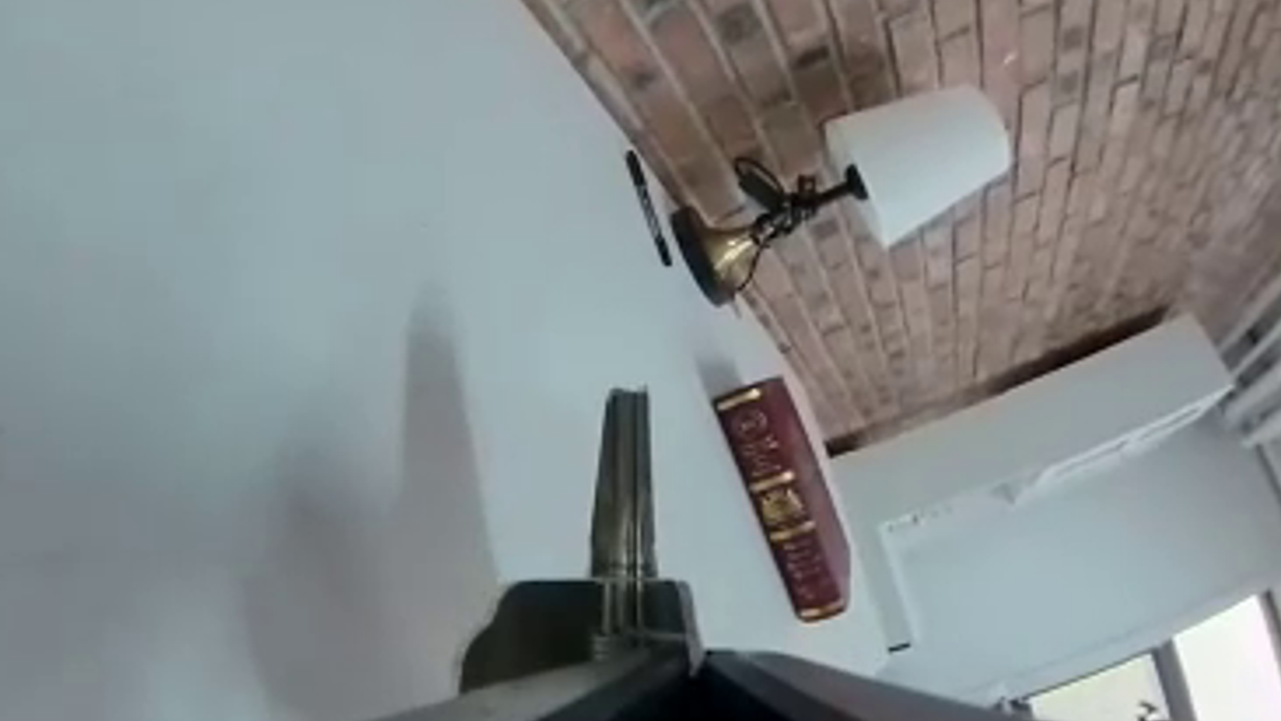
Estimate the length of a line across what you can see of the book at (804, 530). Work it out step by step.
True size ≈ 21.9 cm
Opposite edges: (749, 383), (835, 613)
Apparent size = sqrt((835 - 749)^2 + (613 - 383)^2) = 246 px
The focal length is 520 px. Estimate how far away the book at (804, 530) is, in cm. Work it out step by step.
Depth = focal length * true size / apparent size = 520 * 21.9 / 246 = 46.3 cm
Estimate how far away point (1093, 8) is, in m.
0.482
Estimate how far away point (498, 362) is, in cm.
21.7
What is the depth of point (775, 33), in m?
0.496
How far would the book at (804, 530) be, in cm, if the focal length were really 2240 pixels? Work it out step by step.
Depth = focal length * true size / apparent size = 2240 * 21.9 / 246 = 199.4 cm
